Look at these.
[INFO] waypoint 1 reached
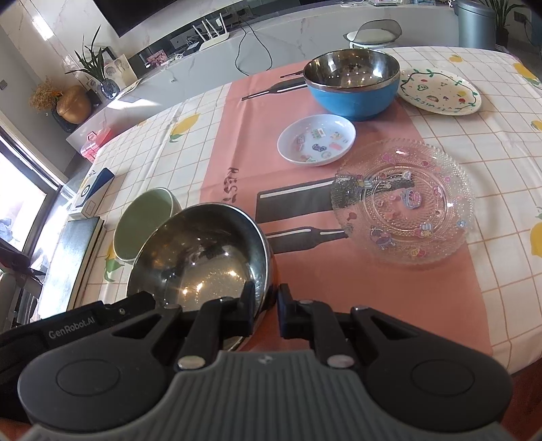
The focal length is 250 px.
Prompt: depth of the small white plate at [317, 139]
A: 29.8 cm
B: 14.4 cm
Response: A

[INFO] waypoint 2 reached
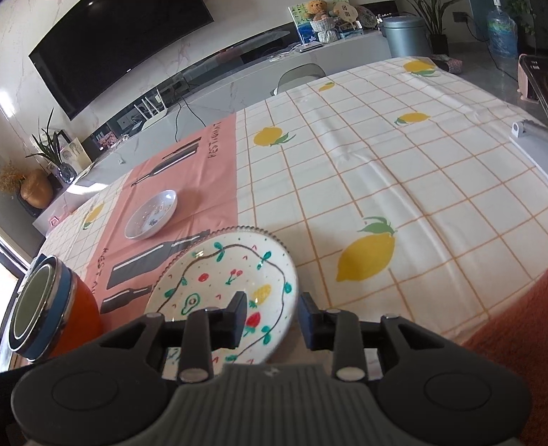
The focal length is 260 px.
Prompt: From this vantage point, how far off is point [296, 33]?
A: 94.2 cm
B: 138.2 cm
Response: B

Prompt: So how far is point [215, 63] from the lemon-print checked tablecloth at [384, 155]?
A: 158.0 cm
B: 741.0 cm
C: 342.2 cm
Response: A

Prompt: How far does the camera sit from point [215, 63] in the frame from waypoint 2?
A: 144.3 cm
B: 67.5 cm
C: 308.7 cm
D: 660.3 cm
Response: A

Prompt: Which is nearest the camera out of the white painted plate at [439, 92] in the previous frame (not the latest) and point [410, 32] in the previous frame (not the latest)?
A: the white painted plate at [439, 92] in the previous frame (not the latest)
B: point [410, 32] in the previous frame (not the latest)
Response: A

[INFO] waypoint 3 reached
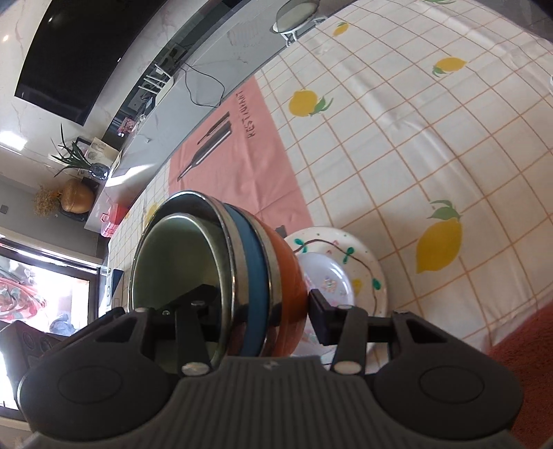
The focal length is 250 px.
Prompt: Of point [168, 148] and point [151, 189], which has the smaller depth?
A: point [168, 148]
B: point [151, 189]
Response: B

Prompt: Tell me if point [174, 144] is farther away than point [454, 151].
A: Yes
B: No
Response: A

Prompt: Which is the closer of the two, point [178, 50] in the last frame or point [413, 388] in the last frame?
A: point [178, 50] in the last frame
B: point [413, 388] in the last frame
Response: B

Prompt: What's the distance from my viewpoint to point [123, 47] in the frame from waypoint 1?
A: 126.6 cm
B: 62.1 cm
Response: A

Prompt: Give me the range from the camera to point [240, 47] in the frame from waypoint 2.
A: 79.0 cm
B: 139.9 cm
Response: B

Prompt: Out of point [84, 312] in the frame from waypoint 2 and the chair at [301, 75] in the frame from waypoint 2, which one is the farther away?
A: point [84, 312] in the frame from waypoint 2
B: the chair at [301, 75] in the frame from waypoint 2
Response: B

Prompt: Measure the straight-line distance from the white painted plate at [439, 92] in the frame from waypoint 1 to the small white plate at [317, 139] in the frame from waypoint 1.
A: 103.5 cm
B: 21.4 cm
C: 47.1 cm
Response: B

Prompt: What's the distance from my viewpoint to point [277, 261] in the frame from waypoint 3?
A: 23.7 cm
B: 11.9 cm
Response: B

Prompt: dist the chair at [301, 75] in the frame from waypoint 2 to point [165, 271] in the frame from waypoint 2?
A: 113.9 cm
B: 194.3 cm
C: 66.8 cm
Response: A

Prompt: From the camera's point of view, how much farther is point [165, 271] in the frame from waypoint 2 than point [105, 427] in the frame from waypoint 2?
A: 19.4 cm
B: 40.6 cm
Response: A

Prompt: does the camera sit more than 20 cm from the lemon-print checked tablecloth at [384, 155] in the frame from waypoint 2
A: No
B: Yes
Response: B

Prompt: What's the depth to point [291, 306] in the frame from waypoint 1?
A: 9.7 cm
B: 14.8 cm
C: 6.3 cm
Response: A

